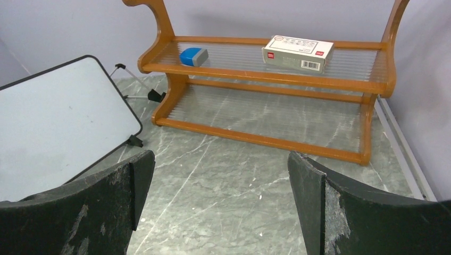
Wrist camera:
Can you tell me which is farther away, the small box at <301, 54> or the whiteboard? the whiteboard
Give your best guess for how wide the blue eraser is. Answer in centimetres. Round it. 6 centimeters
How much length does the small box at <301, 54> have (centimetres)? Round it. 12 centimeters
